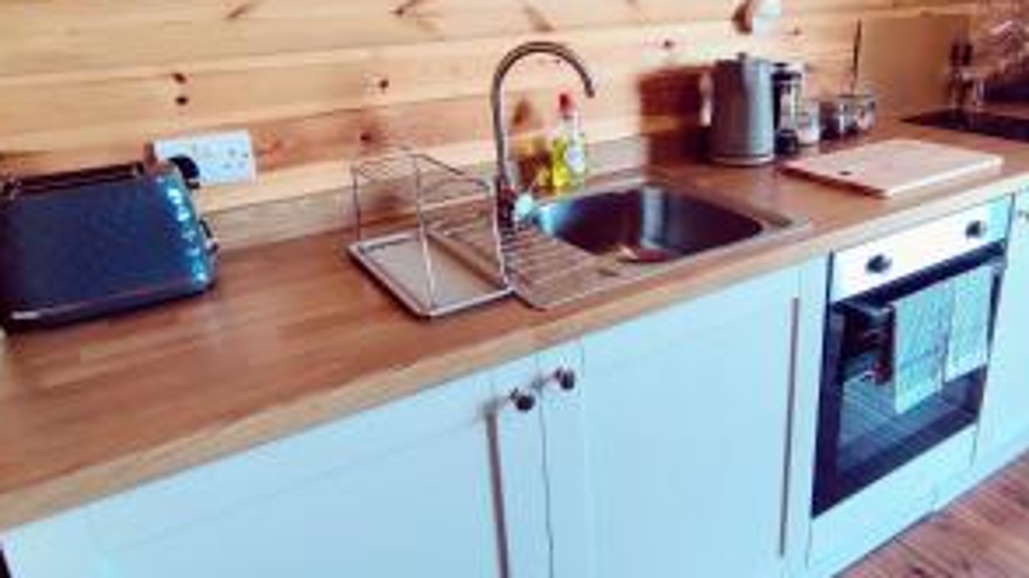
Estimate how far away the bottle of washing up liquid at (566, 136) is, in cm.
177.1
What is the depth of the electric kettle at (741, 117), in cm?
193.2
